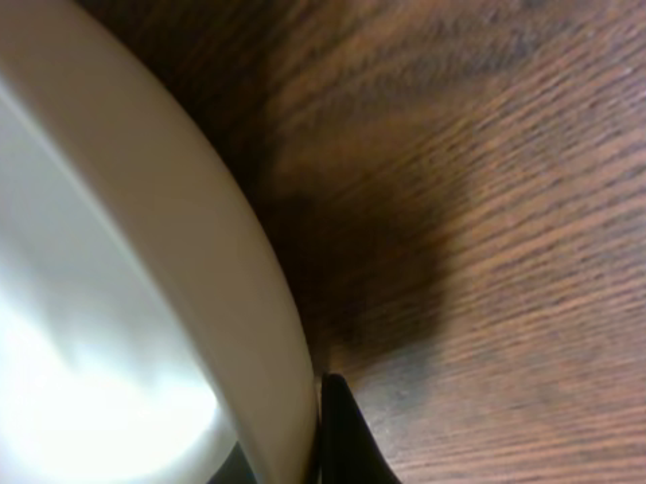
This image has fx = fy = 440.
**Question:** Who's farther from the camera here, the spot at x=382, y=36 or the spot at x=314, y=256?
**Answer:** The spot at x=314, y=256.

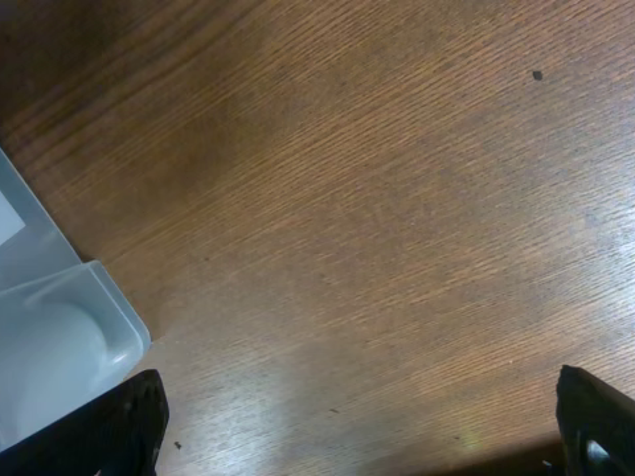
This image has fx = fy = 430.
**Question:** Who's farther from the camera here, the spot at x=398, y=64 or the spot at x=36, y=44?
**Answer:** The spot at x=36, y=44.

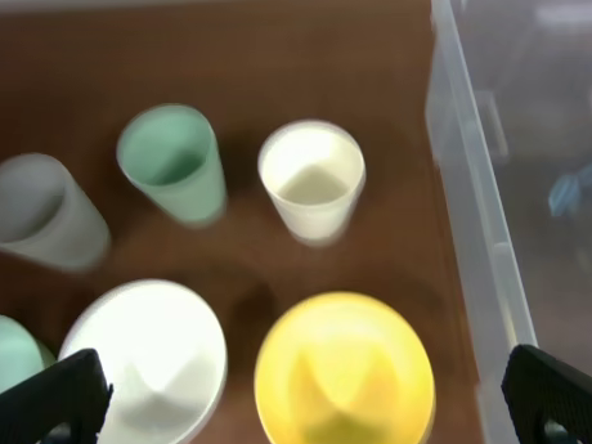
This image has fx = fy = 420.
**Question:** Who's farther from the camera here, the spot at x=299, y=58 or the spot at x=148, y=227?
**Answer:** The spot at x=299, y=58.

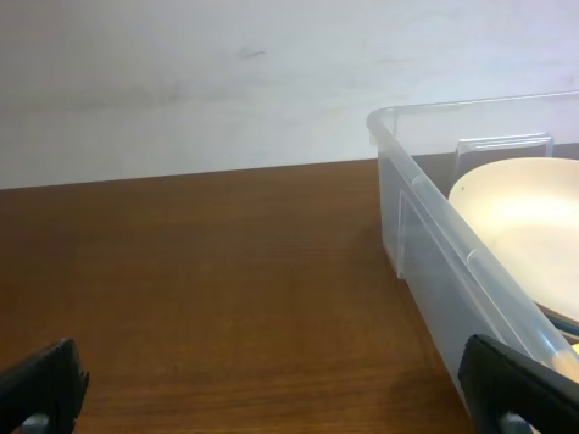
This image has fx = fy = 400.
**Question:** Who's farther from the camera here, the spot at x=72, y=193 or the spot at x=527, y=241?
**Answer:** The spot at x=72, y=193.

